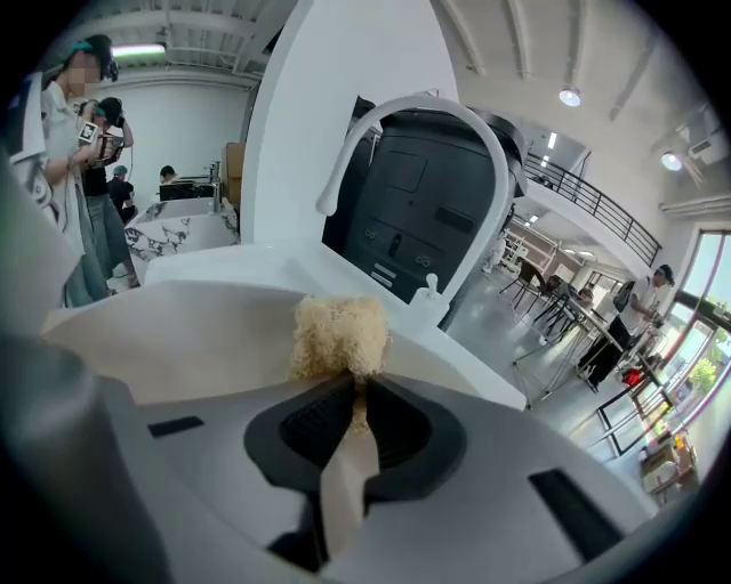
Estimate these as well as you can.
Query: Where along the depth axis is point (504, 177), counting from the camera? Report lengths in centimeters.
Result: 14.0 cm
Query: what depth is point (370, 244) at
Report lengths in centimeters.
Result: 66.2 cm
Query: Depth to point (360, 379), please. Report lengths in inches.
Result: 4.0 in
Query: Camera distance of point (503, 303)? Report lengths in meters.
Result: 2.054 m
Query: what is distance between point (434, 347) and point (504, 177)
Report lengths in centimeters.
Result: 28.7 cm
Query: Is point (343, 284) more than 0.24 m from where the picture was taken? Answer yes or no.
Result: yes
